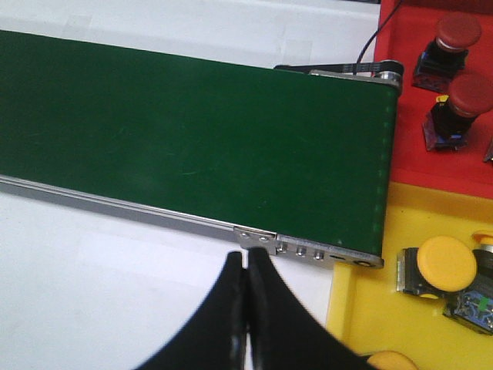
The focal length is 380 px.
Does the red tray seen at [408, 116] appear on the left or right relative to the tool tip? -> Right, as far as I can tell.
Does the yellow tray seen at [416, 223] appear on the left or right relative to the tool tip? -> Right, as far as I can tell.
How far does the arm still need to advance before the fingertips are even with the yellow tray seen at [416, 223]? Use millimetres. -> Close to 208 millimetres.
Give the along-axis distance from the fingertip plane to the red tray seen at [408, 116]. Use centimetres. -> 28.3 centimetres from the fingertips.
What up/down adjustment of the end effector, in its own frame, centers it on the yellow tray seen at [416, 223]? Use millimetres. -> Go 91 millimetres down.
